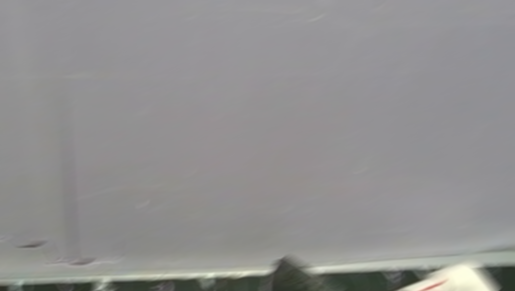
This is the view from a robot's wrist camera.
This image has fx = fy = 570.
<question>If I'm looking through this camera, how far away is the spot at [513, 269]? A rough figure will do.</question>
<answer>~652 millimetres</answer>
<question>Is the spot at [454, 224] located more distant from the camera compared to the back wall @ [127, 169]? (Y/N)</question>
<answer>Y</answer>
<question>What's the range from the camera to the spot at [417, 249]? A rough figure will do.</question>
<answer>~637 millimetres</answer>
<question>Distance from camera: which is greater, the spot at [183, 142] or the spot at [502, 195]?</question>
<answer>The spot at [502, 195]</answer>
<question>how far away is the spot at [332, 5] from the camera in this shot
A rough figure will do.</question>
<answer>~403 millimetres</answer>
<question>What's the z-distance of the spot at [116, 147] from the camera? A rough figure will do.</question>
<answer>~447 millimetres</answer>
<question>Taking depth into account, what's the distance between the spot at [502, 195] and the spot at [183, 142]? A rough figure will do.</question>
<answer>~329 millimetres</answer>
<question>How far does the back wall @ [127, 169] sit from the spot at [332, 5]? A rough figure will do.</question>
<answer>~201 millimetres</answer>
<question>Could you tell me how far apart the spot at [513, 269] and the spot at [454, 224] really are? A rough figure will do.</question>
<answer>~86 millimetres</answer>
